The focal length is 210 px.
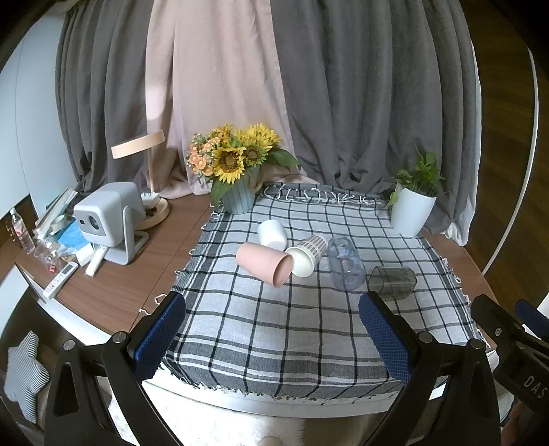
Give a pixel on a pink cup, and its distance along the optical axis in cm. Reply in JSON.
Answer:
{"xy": [264, 262], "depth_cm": 39.6}

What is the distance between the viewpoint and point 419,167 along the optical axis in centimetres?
45.0

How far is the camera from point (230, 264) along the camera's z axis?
469 mm

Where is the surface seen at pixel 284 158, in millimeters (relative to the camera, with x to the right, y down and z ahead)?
(39, -229, 618)

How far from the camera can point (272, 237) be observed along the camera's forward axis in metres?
0.475

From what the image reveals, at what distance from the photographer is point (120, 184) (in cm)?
44.3

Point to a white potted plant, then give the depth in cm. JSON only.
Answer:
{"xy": [411, 209], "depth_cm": 51.2}

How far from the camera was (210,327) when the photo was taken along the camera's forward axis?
0.339 meters

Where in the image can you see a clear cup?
[344, 265]

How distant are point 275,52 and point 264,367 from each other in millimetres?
825

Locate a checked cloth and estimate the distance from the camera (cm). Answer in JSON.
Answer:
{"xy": [274, 325], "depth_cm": 34.8}

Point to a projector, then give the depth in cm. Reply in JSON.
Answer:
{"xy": [108, 213], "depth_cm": 36.7}

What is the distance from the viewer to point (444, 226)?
1.800ft

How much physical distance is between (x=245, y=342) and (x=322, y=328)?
137 millimetres

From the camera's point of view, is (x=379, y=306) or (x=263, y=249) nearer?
(x=379, y=306)

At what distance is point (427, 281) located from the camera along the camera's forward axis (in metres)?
0.412

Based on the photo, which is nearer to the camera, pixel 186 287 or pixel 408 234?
pixel 186 287

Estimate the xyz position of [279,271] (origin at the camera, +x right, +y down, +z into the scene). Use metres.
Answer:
(0.016, 0.082, 0.445)

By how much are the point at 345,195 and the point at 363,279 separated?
402 mm

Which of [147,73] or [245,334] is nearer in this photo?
[245,334]

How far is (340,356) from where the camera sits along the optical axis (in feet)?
0.961

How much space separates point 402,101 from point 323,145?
0.327 metres

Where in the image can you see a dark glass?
(393, 280)
